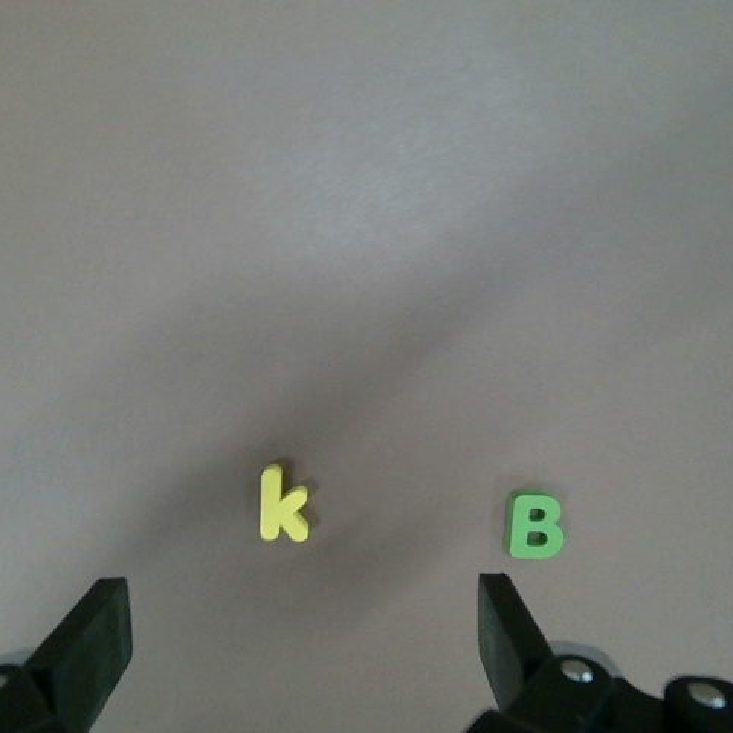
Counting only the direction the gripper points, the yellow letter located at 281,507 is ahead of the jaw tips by 102 mm.
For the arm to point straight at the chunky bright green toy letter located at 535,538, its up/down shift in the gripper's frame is 33 mm down.
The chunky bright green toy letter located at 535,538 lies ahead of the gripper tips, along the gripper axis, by 109 mm.
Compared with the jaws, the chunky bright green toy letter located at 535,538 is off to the right.
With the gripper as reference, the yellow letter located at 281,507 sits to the left.
